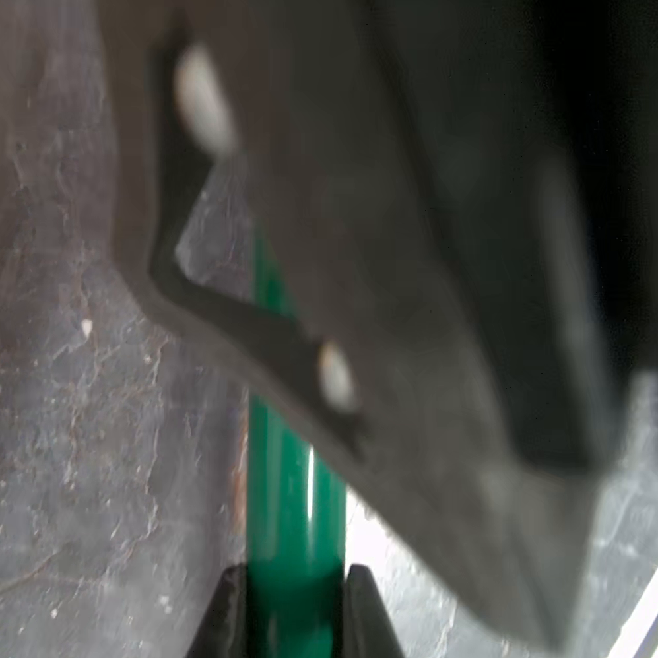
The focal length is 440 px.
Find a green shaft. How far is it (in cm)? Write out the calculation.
Position in the image: (297, 493)
Opposite edges: (247, 540), (344, 542)
Apparent span = √((344 - 247)² + (542 - 540)²) = 97 px
Physical span ≈ 1.9 cm
Distance from the camera = focal length · physical span / apparent span = 440 · 1.9 / 97 = 8.6 cm
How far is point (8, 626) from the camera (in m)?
0.151
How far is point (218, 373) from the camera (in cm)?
14.5
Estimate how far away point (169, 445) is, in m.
0.147
